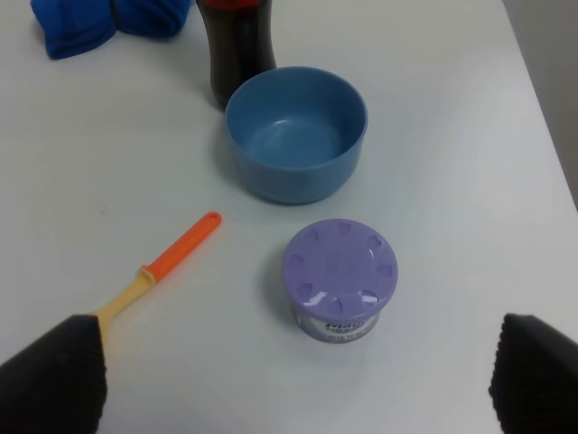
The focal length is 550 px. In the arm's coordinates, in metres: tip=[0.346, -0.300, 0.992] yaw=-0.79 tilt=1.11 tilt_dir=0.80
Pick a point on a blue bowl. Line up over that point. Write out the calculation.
Blue bowl: pixel (295, 133)
Where the gripper would land: below the image
Error right in the image: about 0.006 m
Error up in the image: about 0.325 m
Image right, in the arm's axes = (cos(yaw), sin(yaw)) = (cos(-0.79), sin(-0.79)) = (0.704, -0.710)
Image up, in the arm's axes = (-sin(yaw), cos(yaw)) = (0.710, 0.704)
Move = error right * image right + error up * image up = 0.006 * (0.704, -0.710) + 0.325 * (0.710, 0.704) = (0.235, 0.225) m
Target = tip + move = (0.346, -0.300) + (0.235, 0.225) = (0.581, -0.075) m
Length of the move = sqrt(0.235^2 + 0.225^2) = 0.325 m
Already lined up (within 0.02 m)? 0.325 >= 0.02, so no
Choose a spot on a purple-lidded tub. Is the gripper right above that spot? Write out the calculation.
Purple-lidded tub: pixel (339, 279)
Where the gripper would land: below the image
Error right in the image: about 0.030 m
Error up in the image: about 0.144 m
Image right, in the arm's axes = (cos(yaw), sin(yaw)) = (cos(-0.79), sin(-0.79)) = (0.704, -0.710)
Image up, in the arm's axes = (-sin(yaw), cos(yaw)) = (0.710, 0.704)
Move = error right * image right + error up * image up = 0.030 * (0.704, -0.710) + 0.144 * (0.710, 0.704) = (0.123, 0.080) m
Target = tip + move = (0.346, -0.300) + (0.123, 0.080) = (0.469, -0.220) m
Length of the move = sqrt(0.123^2 + 0.080^2) = 0.147 m
Lined up (within 0.02 m)? 0.147 >= 0.02, so no
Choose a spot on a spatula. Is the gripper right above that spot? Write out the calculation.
Spatula: pixel (154, 266)
Where the gripper would land: below the image
Error right in the image: about -0.101 m
Error up in the image: about 0.187 m
Image right, in the arm's axes = (cos(yaw), sin(yaw)) = (cos(-0.79), sin(-0.79)) = (0.704, -0.710)
Image up, in the arm's axes = (-sin(yaw), cos(yaw)) = (0.710, 0.704)
Move = error right * image right + error up * image up = -0.101 * (0.704, -0.710) + 0.187 * (0.710, 0.704) = (0.062, 0.203) m
Target = tip + move = (0.346, -0.300) + (0.062, 0.203) = (0.408, -0.097) m
Length of the move = sqrt(0.062^2 + 0.203^2) = 0.212 m
Lined up (within 0.02 m)? 0.212 >= 0.02, so no
